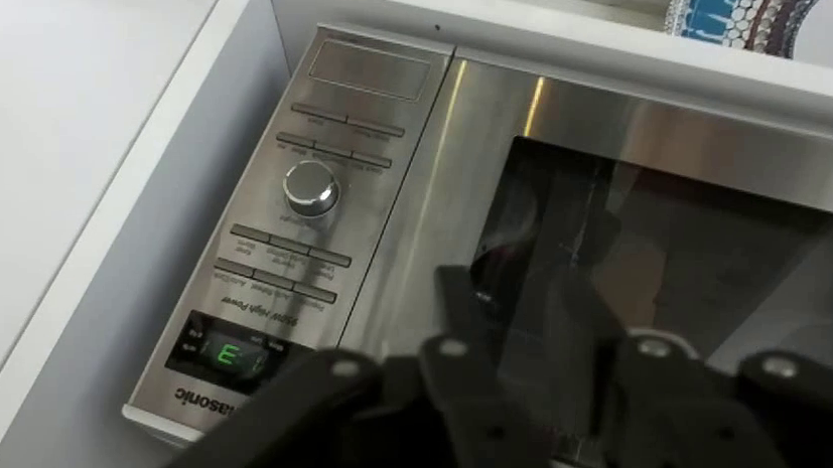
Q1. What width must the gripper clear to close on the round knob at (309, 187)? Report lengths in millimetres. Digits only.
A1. 29

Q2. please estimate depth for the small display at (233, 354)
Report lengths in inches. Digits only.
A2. 14.4

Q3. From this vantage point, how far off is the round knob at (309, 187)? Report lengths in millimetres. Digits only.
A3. 389

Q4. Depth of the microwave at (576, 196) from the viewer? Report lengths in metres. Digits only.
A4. 0.436

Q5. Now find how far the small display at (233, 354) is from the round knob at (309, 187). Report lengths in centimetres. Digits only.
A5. 9.5

